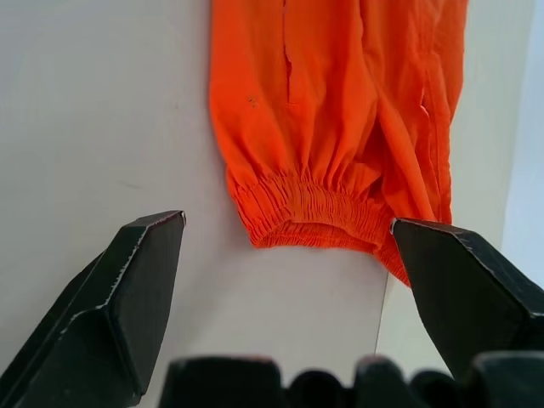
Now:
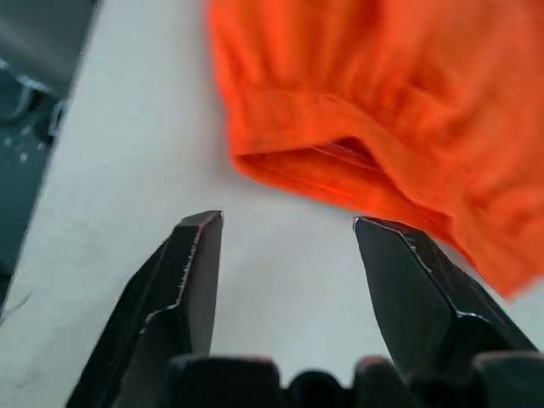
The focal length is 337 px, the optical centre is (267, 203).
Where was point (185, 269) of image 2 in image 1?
on the gripper
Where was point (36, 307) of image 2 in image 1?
out of view
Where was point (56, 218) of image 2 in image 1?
out of view
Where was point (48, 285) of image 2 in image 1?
out of view
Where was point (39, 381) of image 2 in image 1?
out of view
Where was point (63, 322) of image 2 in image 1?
out of view
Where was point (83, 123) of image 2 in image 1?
out of view
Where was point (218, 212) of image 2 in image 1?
on the gripper
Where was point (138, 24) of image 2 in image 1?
out of view
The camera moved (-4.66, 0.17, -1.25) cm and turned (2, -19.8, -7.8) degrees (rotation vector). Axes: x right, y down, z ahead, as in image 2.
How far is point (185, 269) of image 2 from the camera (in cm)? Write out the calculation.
Match in image 1: it moves with the camera, so can't triangulate
Estimated depth ~ 6.6 cm
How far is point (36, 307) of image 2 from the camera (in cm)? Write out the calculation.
Match in image 1: out of view, so can't triangulate
Estimated depth ~ 12.6 cm
